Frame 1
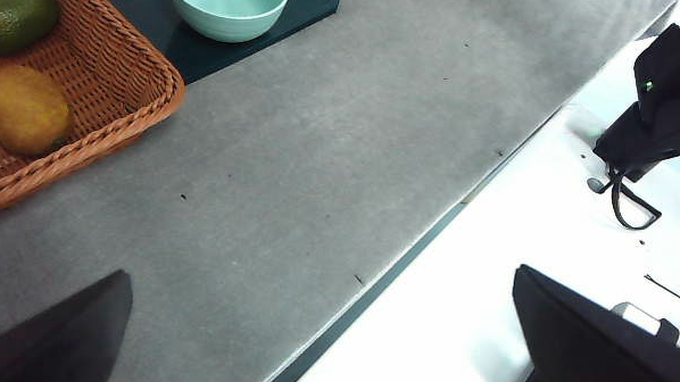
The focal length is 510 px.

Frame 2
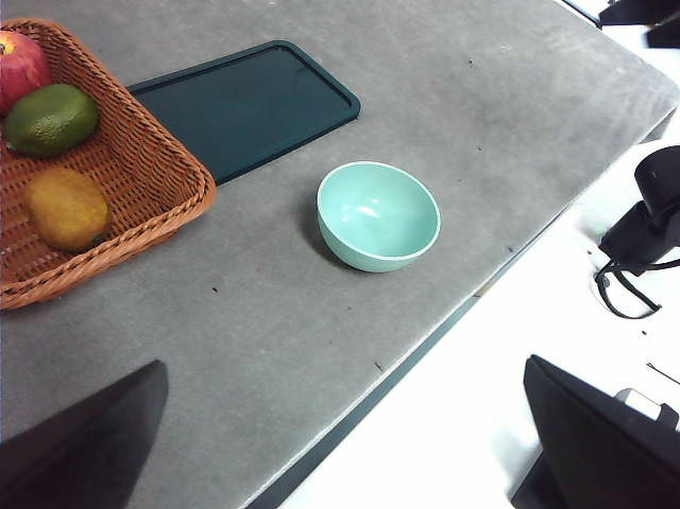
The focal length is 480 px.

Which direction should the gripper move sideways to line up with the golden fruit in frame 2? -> left
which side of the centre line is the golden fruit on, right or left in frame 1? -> left
